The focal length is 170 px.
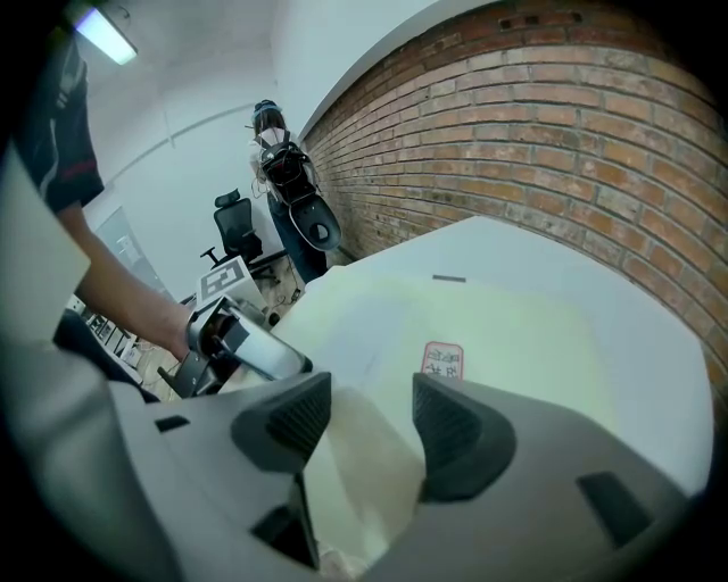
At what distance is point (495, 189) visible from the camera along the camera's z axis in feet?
1.392

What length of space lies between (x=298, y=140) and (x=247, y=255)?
143.6cm

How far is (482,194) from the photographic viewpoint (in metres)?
0.470

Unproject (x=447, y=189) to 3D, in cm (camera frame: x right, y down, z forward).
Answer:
(29.8, -38.9, 58.0)

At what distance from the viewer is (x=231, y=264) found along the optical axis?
0.183 metres

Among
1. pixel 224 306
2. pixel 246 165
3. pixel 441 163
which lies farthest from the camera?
pixel 246 165

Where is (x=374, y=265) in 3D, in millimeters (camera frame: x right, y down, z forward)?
(9, -50, 352)

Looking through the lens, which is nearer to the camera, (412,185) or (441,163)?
(441,163)

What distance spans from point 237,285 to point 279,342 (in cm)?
9.2

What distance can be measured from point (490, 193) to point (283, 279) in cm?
209.1

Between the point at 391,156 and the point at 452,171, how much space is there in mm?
370

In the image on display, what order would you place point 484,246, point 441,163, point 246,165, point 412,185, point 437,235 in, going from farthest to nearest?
point 246,165
point 412,185
point 441,163
point 437,235
point 484,246

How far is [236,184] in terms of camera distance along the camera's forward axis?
1623 millimetres

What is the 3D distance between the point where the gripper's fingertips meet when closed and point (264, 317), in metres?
0.150

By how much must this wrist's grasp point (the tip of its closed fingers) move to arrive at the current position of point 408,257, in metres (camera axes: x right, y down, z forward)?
(0.088, -0.121, 0.248)

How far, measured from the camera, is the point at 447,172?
54.0 centimetres

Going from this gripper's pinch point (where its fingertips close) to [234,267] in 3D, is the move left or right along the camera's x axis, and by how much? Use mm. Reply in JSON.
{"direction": "left", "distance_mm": 159}

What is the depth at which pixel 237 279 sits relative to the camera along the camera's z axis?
0.164 m

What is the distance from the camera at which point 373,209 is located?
3.655 feet

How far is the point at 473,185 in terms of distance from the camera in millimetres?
483

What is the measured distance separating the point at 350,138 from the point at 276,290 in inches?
64.14

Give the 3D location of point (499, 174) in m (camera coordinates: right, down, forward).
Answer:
(0.390, -0.347, 0.389)

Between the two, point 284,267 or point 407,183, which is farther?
point 284,267

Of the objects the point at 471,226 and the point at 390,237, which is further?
the point at 390,237

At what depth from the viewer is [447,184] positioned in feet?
1.868

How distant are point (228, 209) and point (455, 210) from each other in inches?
94.25
